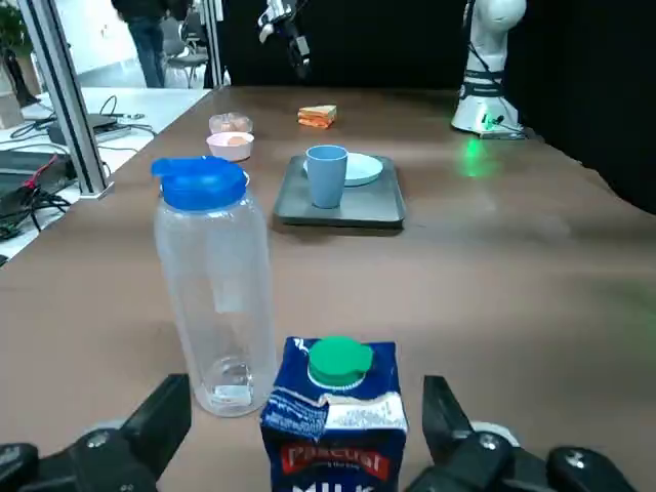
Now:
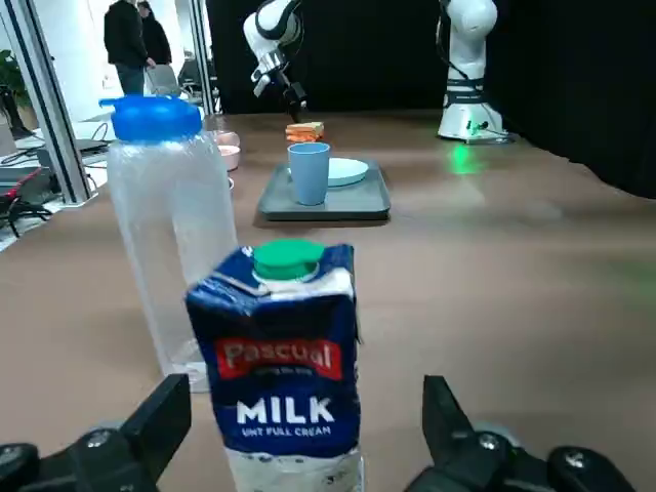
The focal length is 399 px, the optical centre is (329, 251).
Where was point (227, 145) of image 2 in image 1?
[240, 131]
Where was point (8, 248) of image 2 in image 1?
[32, 244]
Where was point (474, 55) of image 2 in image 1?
[495, 47]
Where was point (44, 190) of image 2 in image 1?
[60, 177]
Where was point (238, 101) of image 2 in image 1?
[247, 75]
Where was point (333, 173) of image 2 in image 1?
[349, 174]
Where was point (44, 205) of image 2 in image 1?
[61, 193]
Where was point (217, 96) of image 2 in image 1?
[225, 64]
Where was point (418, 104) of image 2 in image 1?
[433, 80]
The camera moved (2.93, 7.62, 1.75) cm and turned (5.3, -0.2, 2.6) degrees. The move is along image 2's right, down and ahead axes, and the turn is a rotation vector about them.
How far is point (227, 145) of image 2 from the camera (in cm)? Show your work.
In image 1: (240, 131)
Lens distortion: small
With the camera's turn undone = (240, 131) rotated by (-5.3, 0.2, -2.6) degrees = (239, 174)
Parallax in y = 174 − 145 = 29 px
Pixels from centre = 174 − 251 = -77 px
Depth = (focal length × move down − pixels from centre × move ahead) ÷ parallax = (399 × 7.62 − (-77) × 1.75) ÷ 29 = (3040.38 − (-134.75)) ÷ 29 = 3175.13 ÷ 29 = 109.5 cm
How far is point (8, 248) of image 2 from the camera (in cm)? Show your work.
In image 1: (32, 244)
Lens distortion: small
With the camera's turn undone = (32, 244) rotated by (-5.3, 0.2, -2.6) degrees = (34, 294)
Parallax in y = 294 − 248 = 46 px
Pixels from centre = 294 − 251 = 43 px
Depth = (focal length × move down − pixels from centre × move ahead) ÷ parallax = (399 × 7.62 − 43 × 1.75) ÷ 46 = (3040.38 − 75.25) ÷ 46 = 2965.13 ÷ 46 = 64.5 cm
